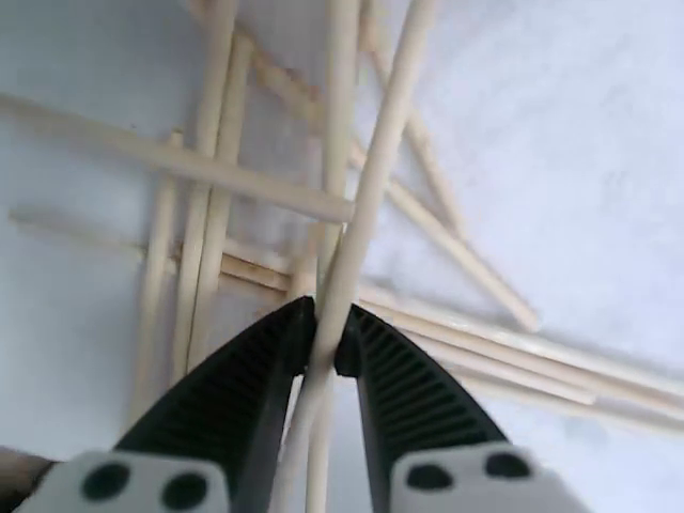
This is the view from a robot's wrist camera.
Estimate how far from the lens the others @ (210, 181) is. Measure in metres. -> 0.143
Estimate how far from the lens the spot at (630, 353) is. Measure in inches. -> 6.2
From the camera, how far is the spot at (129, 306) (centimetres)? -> 16.2
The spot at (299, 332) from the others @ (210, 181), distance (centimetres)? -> 5.5
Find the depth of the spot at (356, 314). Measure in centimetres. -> 13.1
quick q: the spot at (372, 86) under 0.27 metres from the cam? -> yes
